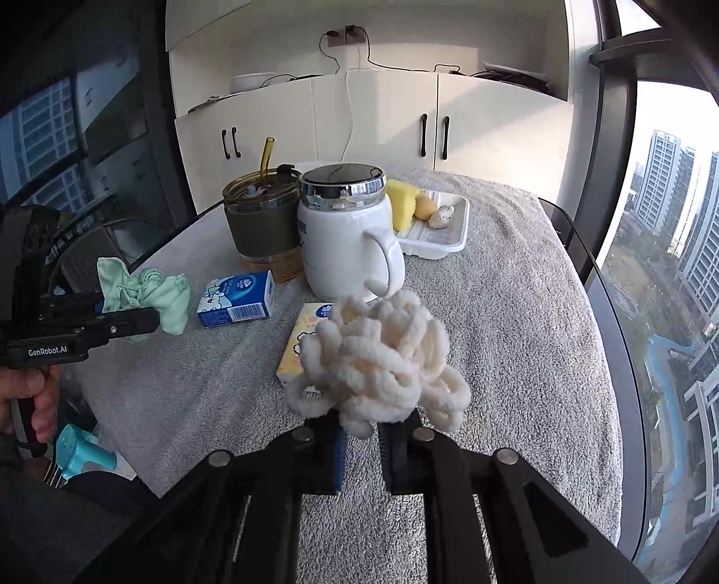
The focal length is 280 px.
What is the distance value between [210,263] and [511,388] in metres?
0.39

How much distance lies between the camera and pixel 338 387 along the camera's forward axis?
80 mm

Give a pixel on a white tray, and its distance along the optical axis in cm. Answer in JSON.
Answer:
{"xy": [443, 236], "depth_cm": 36.3}

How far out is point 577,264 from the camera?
63.6 cm

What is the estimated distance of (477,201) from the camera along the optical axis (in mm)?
479

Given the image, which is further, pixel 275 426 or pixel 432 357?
pixel 275 426

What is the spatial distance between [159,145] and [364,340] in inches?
57.48

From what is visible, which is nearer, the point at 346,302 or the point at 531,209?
the point at 346,302

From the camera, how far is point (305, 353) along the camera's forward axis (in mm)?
85

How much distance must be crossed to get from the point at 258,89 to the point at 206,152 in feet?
1.33

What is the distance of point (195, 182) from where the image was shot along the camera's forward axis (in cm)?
105.0

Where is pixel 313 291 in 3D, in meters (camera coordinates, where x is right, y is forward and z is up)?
(-0.048, 0.277, 0.020)

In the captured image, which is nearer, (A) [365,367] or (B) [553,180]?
(A) [365,367]

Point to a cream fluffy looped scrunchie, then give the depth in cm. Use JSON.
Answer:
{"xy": [377, 364], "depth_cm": 8.0}

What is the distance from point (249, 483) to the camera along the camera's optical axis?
0.07 meters

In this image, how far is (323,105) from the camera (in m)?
0.67

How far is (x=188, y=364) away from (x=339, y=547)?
0.20 meters

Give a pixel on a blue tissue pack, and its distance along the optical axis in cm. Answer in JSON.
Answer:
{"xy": [236, 298], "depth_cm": 24.3}

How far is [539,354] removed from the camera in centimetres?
21.4

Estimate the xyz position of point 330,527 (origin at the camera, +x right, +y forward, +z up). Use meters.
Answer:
(-0.018, 0.130, -0.132)
